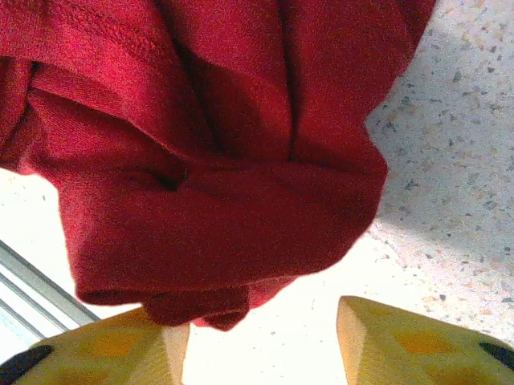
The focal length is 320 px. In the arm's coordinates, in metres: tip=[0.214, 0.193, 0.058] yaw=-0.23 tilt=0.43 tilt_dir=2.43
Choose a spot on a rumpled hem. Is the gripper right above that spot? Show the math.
Rumpled hem: pixel (201, 310)
Where the gripper would land: (304, 246)
Gap right in the picture: about -0.006 m
Gap up in the picture: about 0.015 m, ignoring height (the point only appears below the landing spot because of the viewpoint)
Picture right, in the arm's axes = (cos(yaw), sin(yaw)) = (cos(-0.23), sin(-0.23)) = (0.974, -0.228)
Picture up, in the arm's axes = (-sin(yaw), cos(yaw)) = (0.228, 0.974)
Move = gap right * picture right + gap up * picture up = -0.006 * (0.974, -0.228) + 0.015 * (0.228, 0.974) = (-0.002, 0.016) m
Target = tip + move = (0.214, 0.193) + (-0.002, 0.016) = (0.212, 0.209) m
Distance to move = sqrt((-0.002)^2 + 0.016^2) = 0.016 m
Lined up (within 0.02 m)? 0.016 < 0.02, so yes
